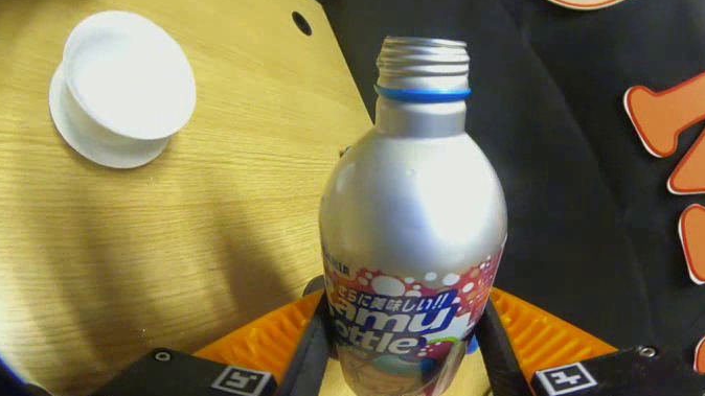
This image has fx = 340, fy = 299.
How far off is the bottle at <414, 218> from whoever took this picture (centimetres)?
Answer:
8.7 cm
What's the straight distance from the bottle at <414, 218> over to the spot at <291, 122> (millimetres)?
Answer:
327 mm
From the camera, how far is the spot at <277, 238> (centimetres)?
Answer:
29.0 cm
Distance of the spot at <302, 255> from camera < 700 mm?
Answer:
yes
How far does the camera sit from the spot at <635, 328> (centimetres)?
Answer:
32.2 cm
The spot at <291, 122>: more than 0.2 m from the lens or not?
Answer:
yes
